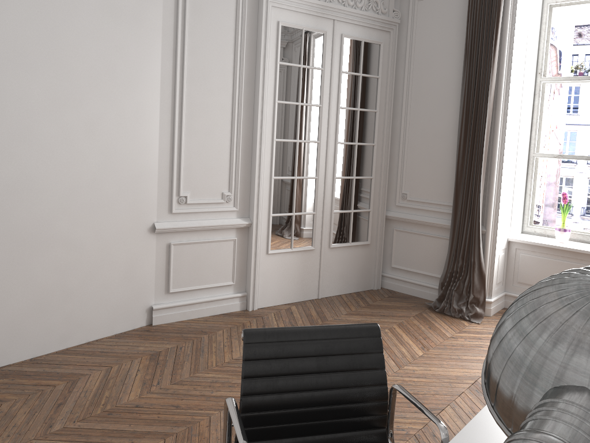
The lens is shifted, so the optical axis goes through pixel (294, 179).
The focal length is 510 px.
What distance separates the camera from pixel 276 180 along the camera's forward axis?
4.52 m

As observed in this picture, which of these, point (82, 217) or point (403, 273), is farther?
point (403, 273)

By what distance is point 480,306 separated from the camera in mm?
4563

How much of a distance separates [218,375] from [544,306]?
3128 mm

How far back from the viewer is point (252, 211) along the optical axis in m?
4.41

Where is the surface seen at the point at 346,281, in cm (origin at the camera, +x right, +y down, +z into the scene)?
(52, 102, 510)

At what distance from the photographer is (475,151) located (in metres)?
4.63

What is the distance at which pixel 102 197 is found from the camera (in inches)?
143

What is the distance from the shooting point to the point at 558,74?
7365 millimetres

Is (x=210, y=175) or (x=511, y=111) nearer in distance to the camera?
(x=210, y=175)

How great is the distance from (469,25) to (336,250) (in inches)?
95.4

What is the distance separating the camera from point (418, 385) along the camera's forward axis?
10.7ft

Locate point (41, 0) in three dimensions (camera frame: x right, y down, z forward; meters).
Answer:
(-1.59, -1.13, 3.20)

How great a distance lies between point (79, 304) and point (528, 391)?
3666 mm

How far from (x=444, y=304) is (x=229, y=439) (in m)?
3.46

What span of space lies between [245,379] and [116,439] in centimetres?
138

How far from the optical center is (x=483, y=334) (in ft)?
13.8

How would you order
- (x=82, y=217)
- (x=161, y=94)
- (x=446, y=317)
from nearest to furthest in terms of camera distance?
(x=82, y=217)
(x=161, y=94)
(x=446, y=317)

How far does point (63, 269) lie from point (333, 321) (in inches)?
85.6

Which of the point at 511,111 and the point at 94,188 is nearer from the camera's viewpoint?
the point at 94,188

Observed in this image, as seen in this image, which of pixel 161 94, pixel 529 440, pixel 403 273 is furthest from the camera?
pixel 403 273

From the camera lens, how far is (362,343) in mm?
1698

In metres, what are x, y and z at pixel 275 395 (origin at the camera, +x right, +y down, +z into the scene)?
(-0.06, 0.67, 1.59)
